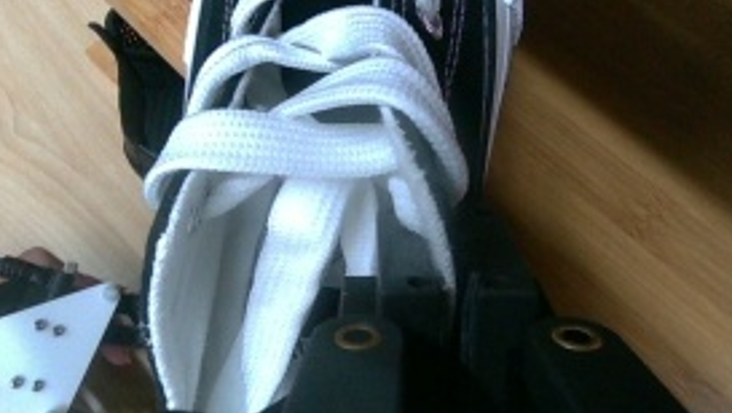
closer one? the spot at (100, 54) / the spot at (475, 315)
=> The spot at (475, 315)
What's the camera depth reading for the spot at (288, 272)? Answer in m.
=> 0.116 m
In this picture, how far from the camera is the spot at (537, 253)? Answer in m.
=> 0.177 m
Which is at a greater distance from the camera, the spot at (28, 226) or the spot at (687, 290)?
=> The spot at (28, 226)
Give me the depth of the spot at (44, 384). Answer in m.
=> 0.217 m
